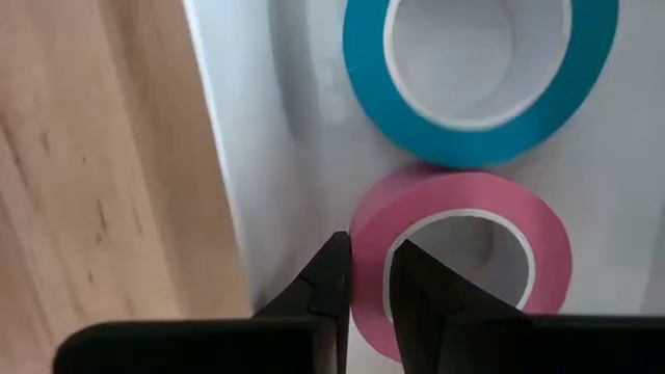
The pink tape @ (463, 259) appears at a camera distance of 4.5 inches.
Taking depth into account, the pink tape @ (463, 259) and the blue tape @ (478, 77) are 2.4 inches apart.
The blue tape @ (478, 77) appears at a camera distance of 3.8 inches.
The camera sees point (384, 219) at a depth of 3.5 inches.
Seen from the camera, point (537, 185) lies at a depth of 4.3 inches.
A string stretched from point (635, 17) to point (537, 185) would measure 2.1 inches.
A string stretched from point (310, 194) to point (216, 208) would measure 1.4 inches.
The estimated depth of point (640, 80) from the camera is 3.9 inches.
